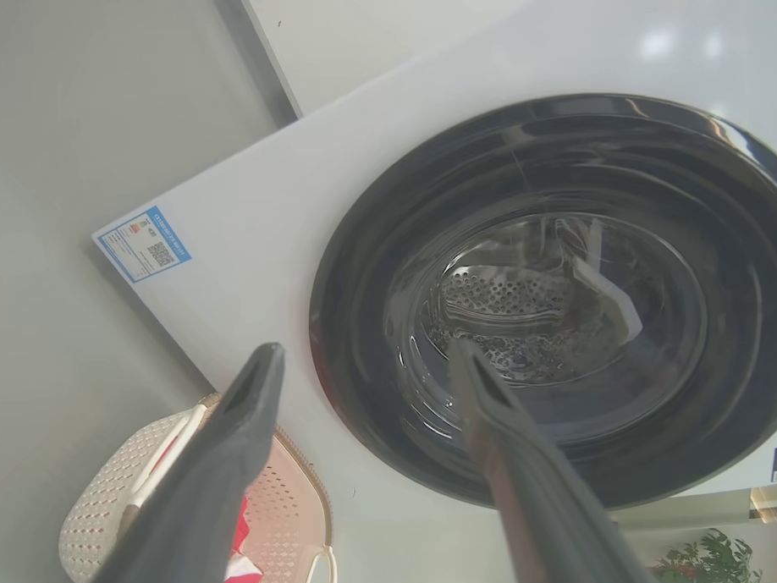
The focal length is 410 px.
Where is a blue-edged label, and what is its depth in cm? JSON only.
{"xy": [142, 244], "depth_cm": 48.4}
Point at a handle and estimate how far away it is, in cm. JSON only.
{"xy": [327, 551], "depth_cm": 56.0}
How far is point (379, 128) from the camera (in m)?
0.35
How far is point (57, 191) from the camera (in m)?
0.50
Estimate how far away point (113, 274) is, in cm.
54.5
